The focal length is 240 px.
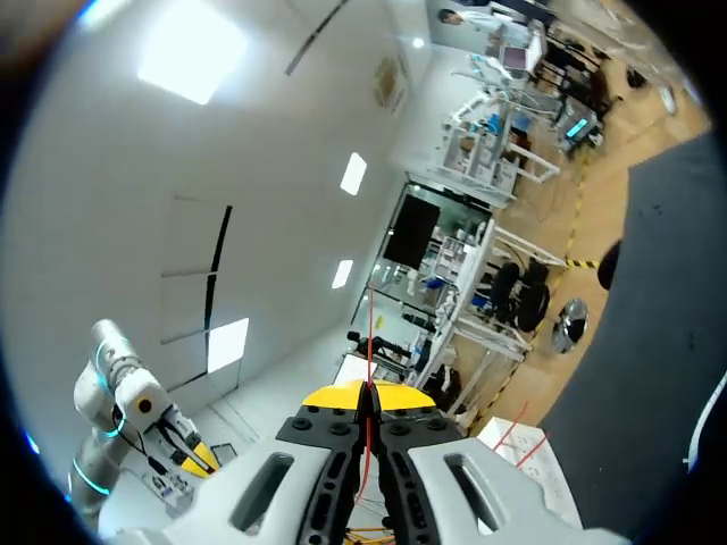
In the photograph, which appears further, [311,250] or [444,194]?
[444,194]

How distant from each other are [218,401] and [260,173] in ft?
8.97

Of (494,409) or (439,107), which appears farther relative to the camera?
(439,107)

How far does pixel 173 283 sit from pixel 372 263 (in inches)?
210.68

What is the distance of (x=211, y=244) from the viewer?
1637 millimetres

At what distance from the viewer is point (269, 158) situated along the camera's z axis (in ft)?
5.97

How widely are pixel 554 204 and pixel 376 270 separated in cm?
471.4

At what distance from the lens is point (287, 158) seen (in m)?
2.04

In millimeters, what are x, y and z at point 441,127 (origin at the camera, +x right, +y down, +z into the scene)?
(1414, -2965, 3916)

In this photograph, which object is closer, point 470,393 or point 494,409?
point 494,409

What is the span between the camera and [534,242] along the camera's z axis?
7.348 ft

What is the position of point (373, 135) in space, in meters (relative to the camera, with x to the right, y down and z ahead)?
(0.055, -2.304, 3.403)

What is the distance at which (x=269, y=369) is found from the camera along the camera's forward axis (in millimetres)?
3458

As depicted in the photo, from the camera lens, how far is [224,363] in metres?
2.29

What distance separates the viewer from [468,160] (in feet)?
12.10

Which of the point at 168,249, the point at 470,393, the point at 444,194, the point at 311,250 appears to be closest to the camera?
the point at 168,249

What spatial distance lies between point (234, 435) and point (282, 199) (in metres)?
2.70

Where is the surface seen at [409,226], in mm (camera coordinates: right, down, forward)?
(349, -450, 2056)

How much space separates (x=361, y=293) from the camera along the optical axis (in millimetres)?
6396

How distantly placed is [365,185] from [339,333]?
359.2 centimetres

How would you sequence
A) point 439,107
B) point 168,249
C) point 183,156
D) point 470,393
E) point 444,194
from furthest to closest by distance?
1. point 444,194
2. point 439,107
3. point 470,393
4. point 168,249
5. point 183,156

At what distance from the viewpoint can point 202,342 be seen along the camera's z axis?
6.148 feet

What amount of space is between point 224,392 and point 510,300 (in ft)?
11.98
